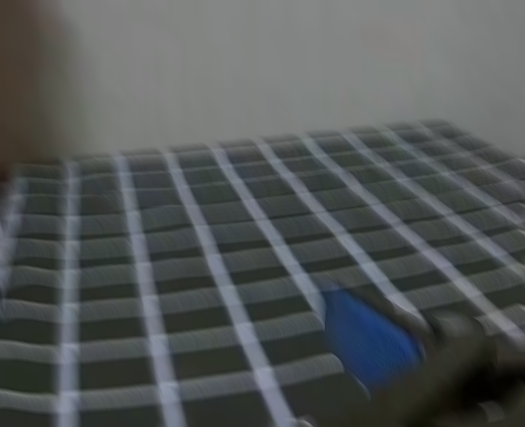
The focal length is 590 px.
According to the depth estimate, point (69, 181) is 0.503 m from the camera.
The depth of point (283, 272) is 0.373 m.
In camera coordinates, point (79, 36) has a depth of 0.525 m.
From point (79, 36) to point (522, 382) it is 0.523 m.
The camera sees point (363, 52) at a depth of 0.616 m.
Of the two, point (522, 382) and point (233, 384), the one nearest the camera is point (522, 382).
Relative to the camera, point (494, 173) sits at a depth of 0.528 m.
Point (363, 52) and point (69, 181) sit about 0.330 m from each other.
